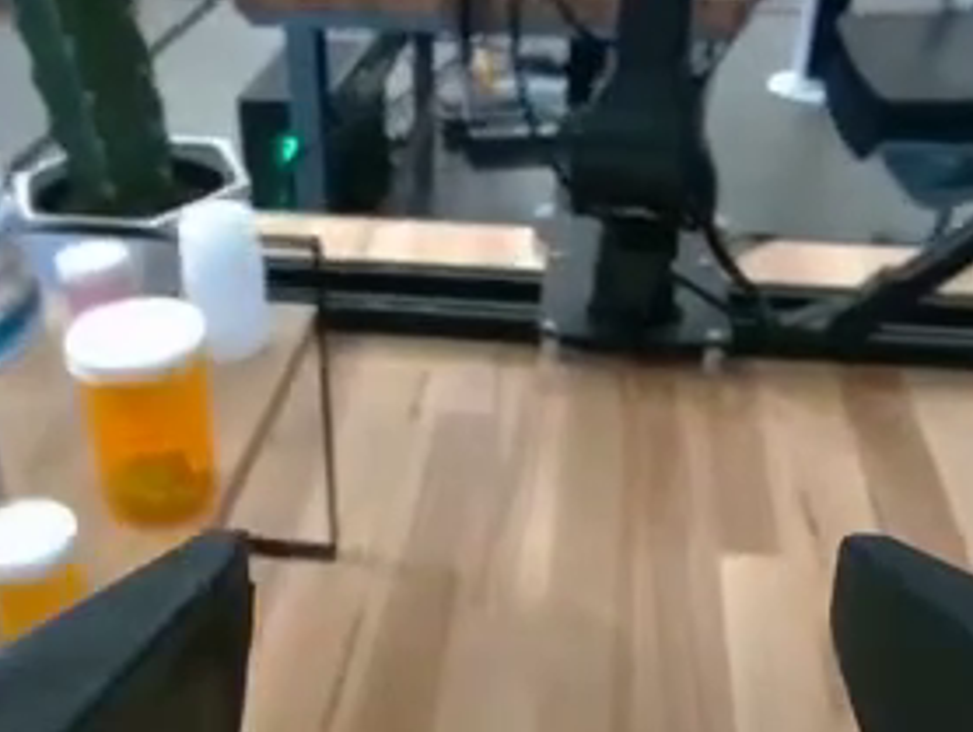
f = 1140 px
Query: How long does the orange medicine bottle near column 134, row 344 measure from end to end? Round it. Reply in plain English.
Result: A ruler laid along the orange medicine bottle near column 134, row 344 would read about 0.08 m.
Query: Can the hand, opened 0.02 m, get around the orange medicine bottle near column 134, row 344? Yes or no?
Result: No.
